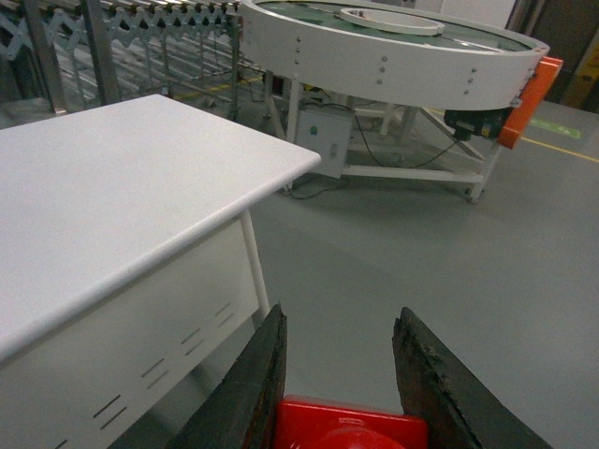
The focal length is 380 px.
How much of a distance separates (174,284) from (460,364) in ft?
2.259

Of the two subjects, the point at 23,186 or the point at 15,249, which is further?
the point at 23,186

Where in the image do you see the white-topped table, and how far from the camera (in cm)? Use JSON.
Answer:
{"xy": [113, 196], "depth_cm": 56.2}

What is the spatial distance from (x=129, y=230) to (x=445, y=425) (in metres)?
0.503

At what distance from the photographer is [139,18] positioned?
179.6cm

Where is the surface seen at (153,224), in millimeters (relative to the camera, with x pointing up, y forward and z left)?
(11, 514, 206)

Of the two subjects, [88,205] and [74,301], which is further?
[88,205]

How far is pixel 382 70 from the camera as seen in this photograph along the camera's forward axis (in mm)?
1528

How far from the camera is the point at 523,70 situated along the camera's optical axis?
1.672 metres

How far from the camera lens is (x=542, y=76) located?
5.697ft

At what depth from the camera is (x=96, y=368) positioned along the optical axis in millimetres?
604

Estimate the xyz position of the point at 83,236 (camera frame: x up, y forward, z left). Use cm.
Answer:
(-0.4, 48.1, 28.4)

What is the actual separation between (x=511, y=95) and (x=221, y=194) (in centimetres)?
168.3

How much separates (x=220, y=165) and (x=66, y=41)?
1436 mm

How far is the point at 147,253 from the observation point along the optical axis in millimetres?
466

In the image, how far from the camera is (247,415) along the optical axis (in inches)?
2.52

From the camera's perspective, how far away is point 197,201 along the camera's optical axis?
0.571 meters

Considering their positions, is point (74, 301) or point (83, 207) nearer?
point (74, 301)
